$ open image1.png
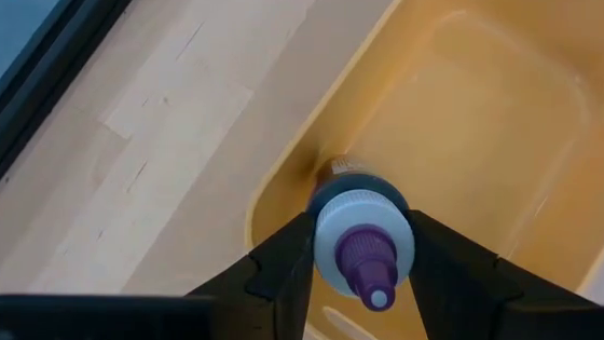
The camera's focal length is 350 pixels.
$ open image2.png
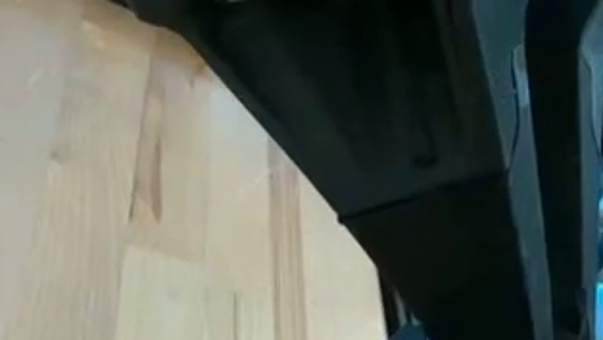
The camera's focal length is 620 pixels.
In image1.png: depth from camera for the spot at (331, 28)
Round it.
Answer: The camera is 0.22 meters from the spot at (331, 28).
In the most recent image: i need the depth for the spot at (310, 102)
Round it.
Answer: Approximately 0.09 meters.
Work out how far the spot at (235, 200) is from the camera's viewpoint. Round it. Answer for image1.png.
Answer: Close to 0.21 meters.
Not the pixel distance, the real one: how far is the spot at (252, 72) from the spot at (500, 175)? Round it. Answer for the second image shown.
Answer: Close to 0.04 meters.
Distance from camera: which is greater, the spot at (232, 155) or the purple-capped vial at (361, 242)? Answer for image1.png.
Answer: It's the spot at (232, 155).
